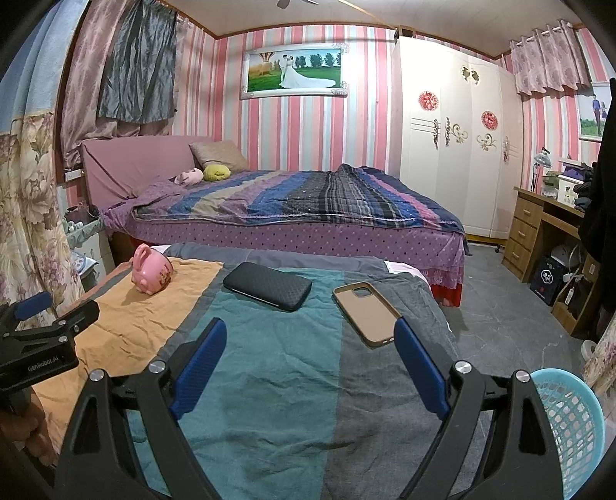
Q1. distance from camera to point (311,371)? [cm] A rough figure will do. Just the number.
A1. 26

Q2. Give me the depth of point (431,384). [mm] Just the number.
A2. 67

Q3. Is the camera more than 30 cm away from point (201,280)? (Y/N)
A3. Y.

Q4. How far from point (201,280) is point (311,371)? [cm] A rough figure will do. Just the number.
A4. 29

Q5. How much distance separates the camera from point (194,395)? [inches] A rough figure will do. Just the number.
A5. 3

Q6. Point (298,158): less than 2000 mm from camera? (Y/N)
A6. N.

